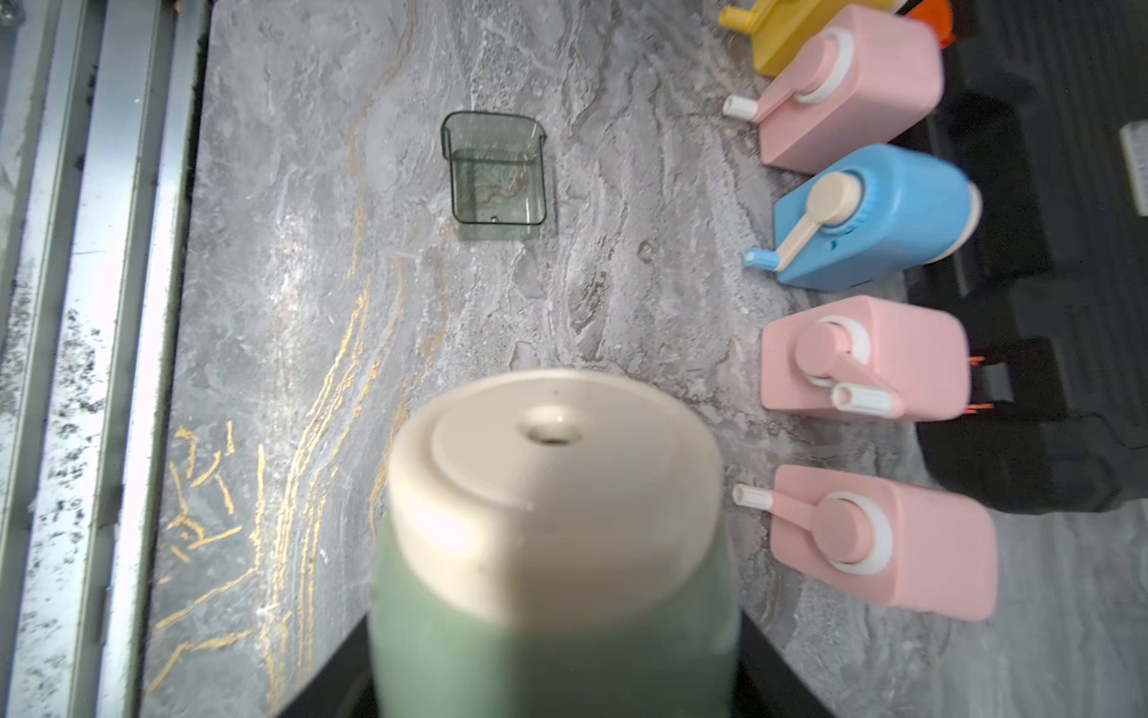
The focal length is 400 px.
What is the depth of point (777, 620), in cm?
24.6
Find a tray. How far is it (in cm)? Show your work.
Location: (497, 177)
Opposite edges: (492, 112), (495, 238)
Span in pixels = sqrt((495 - 492)**2 + (238 - 112)**2) = 126 px
Real span ~ 7.2 cm
Distance = focal length * real span / span in pixels = 400 * 7.2 / 126 = 22.9 cm
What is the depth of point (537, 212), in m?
0.242
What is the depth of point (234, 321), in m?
0.194
